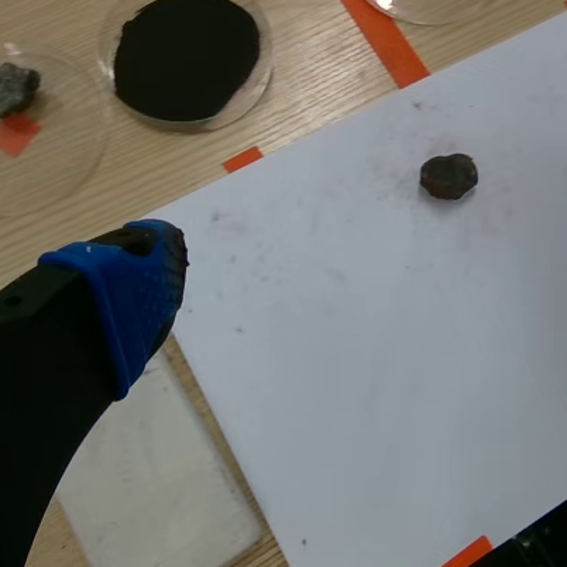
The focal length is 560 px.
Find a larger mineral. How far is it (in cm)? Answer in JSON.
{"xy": [11, 85], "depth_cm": 26.5}
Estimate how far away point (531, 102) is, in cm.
30.1
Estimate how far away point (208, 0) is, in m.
0.302
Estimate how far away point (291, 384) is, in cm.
25.1
